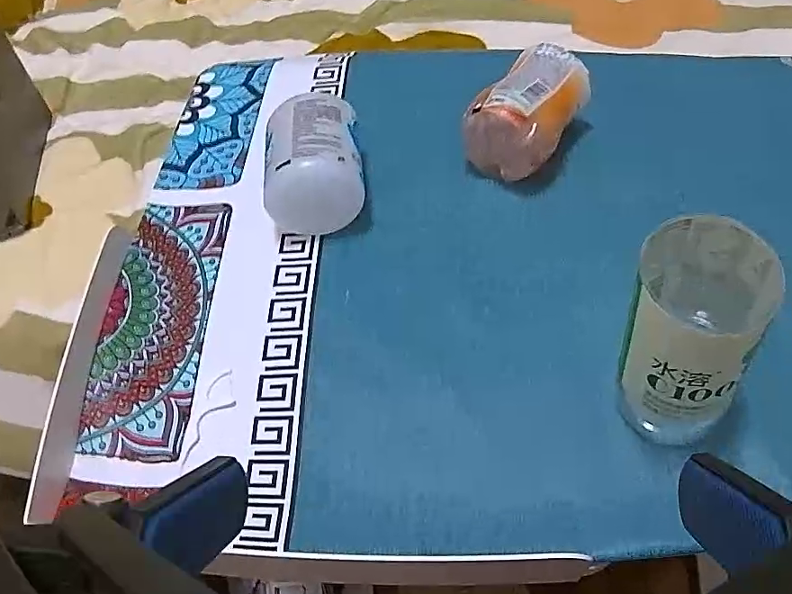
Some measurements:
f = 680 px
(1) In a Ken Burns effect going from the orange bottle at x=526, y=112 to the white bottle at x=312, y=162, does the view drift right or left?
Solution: left
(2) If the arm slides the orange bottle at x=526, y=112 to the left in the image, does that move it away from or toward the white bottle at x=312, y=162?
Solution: toward
